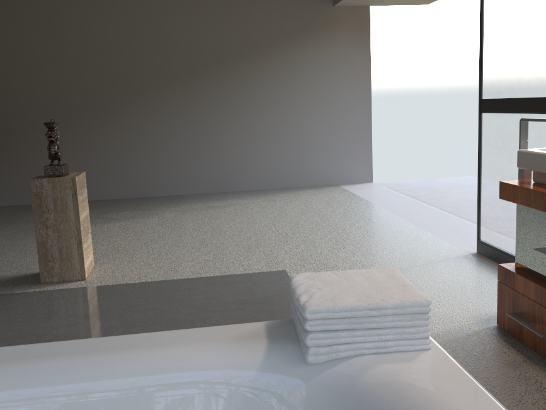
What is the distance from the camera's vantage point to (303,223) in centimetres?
522

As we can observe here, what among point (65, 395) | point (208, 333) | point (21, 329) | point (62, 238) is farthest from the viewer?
point (62, 238)

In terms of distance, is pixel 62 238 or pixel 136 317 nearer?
pixel 136 317

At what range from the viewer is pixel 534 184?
246cm

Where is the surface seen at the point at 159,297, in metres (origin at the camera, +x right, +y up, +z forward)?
(-0.68, -0.55, 3.35)

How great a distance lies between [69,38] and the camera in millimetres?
6741

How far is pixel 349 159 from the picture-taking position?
295 inches

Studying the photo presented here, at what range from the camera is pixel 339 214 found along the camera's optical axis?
18.2ft

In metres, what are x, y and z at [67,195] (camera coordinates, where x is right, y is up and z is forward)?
(-1.34, 0.06, 3.64)

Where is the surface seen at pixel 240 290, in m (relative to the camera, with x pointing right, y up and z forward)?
(-0.20, -0.52, 3.42)

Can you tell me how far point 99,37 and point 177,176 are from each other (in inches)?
76.5

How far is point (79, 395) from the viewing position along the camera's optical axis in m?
1.35

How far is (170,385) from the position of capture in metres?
1.38

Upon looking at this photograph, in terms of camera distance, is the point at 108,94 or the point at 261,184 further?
the point at 261,184

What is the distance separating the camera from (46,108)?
6837mm

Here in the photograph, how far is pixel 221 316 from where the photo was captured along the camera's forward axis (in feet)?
9.85

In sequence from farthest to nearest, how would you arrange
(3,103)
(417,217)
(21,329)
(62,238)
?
(3,103) > (417,217) > (62,238) > (21,329)

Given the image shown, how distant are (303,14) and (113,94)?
2.61 meters

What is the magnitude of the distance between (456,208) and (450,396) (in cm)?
471

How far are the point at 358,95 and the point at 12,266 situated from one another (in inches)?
190

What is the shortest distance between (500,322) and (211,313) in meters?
1.47

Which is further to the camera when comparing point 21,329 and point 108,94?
point 108,94

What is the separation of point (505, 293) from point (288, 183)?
4.93 metres
